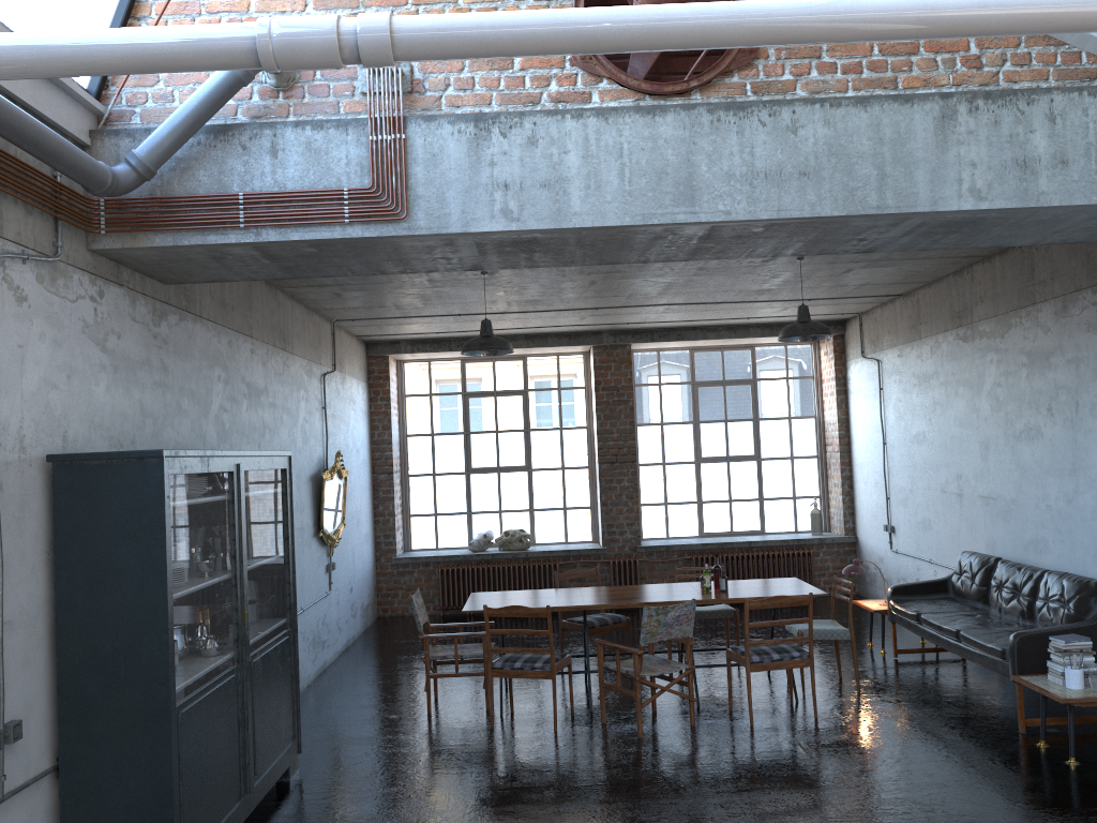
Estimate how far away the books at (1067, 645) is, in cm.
657.5
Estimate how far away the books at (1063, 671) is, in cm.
654.3
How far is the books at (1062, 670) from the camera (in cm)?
654.4
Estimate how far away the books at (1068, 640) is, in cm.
657.6
